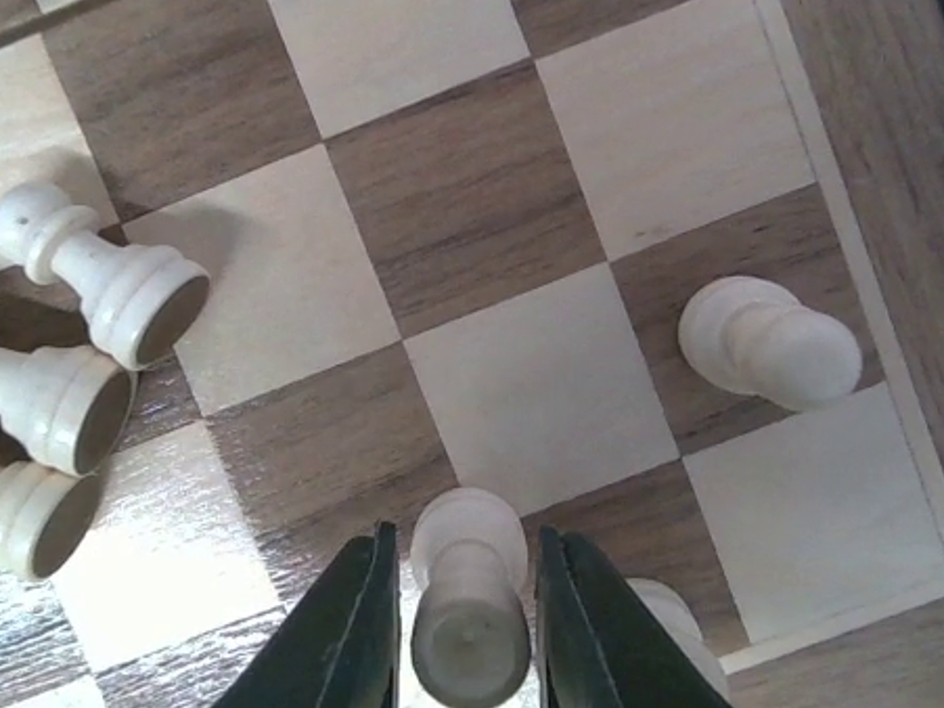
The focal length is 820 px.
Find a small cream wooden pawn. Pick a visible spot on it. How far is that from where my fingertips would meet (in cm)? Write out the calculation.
Where the fingertips would meet: pixel (469, 576), depth ≈ 9.6 cm
Small cream wooden pawn: pixel (145, 294), depth ≈ 10.0 cm
Ahead = object depth - fingertip depth = 10.0 - 9.6 = 0.4 cm
Right of the fingertips ≈ -4.0 cm
Down from the fingertips ≈ -3.3 cm
Distance = √(ahead² + right² + down²) = √(0.4² + (-4.0)² + (-3.3)²) = 5.2 cm
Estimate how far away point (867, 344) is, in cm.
11.4
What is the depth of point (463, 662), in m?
0.081
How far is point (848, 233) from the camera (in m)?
0.112
